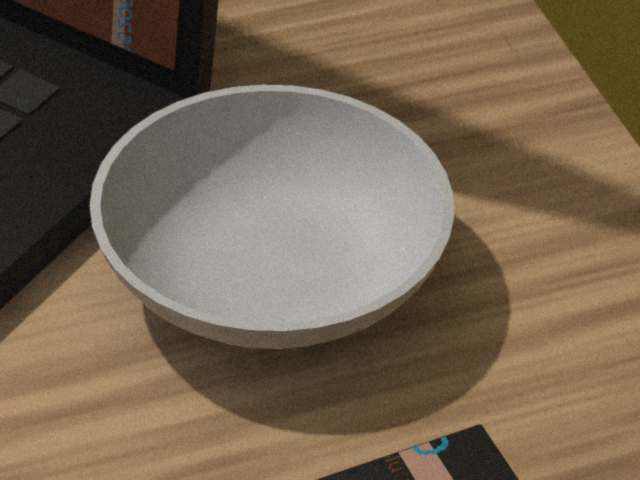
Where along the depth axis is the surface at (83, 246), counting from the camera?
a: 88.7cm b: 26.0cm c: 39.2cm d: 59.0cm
d
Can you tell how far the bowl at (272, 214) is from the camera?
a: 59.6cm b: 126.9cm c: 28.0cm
a
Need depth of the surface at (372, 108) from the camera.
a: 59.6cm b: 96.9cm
a
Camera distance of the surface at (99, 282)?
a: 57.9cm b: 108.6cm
a
